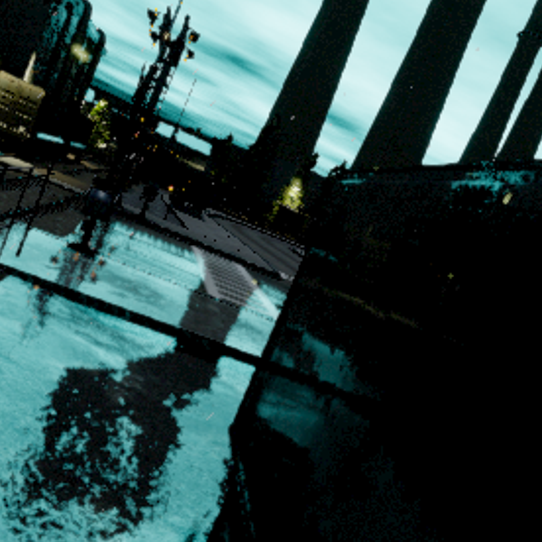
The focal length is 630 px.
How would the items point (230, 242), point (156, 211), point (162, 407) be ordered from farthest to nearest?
point (156, 211) > point (230, 242) > point (162, 407)

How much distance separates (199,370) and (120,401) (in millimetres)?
3280

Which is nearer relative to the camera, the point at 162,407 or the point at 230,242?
the point at 162,407

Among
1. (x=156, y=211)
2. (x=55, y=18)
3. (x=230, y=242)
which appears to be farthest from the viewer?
(x=55, y=18)

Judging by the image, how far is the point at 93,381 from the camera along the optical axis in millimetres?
9213

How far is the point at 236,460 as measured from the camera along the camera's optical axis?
18.0ft

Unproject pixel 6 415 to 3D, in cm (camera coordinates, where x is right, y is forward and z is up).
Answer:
(-290, 707, -160)

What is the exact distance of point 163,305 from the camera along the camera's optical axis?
47.8ft

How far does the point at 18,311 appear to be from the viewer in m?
10.4

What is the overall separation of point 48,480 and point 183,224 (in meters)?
36.3

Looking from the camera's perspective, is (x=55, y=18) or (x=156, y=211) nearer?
(x=156, y=211)

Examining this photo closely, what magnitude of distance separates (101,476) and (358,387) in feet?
14.4

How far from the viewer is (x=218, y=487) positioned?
772 cm

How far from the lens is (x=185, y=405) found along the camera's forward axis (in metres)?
10.1

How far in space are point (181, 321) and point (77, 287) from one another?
2238 millimetres

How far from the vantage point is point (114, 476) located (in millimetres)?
7029

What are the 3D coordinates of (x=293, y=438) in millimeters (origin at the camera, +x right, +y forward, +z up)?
(159, 4329, -1177)

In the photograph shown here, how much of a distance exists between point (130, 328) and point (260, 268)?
69.3 ft

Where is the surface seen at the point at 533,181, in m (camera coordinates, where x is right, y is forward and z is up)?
(1.15, 2.70, 0.39)

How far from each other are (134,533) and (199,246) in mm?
27779

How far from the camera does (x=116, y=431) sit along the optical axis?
26.9 feet

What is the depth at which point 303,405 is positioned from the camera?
441 centimetres
